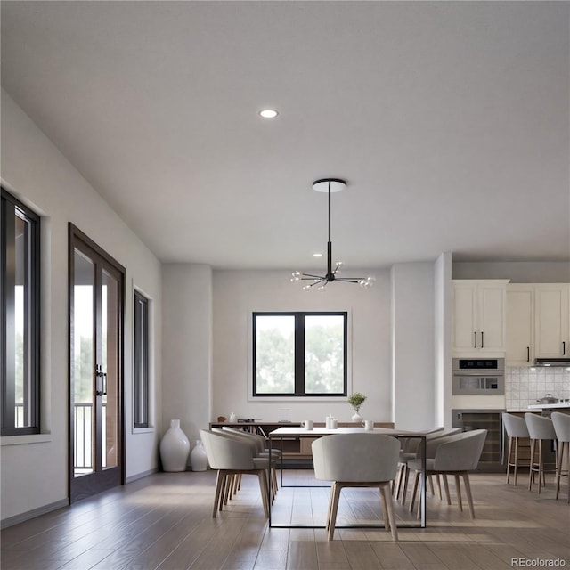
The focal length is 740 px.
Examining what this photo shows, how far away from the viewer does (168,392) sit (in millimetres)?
10773

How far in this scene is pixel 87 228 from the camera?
6.91 metres

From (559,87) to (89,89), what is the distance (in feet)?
9.69

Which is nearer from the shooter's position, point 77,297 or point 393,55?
point 393,55

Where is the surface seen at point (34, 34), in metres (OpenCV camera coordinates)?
(-1.34, -1.34, 3.97)

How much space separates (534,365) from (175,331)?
5.16 m

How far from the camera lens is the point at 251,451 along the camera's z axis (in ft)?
19.1

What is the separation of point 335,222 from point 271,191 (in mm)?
1478

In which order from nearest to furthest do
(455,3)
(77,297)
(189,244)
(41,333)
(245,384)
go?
(455,3), (41,333), (77,297), (189,244), (245,384)

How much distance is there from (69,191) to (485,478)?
6046mm

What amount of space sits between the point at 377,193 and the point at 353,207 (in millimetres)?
563

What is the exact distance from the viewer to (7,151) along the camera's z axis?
16.2ft

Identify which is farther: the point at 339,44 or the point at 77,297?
the point at 77,297

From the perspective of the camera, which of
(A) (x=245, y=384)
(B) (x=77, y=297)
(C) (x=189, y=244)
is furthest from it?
(A) (x=245, y=384)

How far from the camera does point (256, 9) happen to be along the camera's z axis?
3678mm

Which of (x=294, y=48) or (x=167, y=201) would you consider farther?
(x=167, y=201)

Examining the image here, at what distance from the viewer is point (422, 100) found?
4.83 meters

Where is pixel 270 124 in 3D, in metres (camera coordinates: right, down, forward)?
(-0.10, -1.15, 5.29)

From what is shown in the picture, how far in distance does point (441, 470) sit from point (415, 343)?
5143mm

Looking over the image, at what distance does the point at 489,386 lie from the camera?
1010 centimetres

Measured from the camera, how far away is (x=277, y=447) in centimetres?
1043

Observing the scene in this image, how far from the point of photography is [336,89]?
467 centimetres

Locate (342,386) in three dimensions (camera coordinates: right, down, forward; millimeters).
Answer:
(884, 1556, 11414)
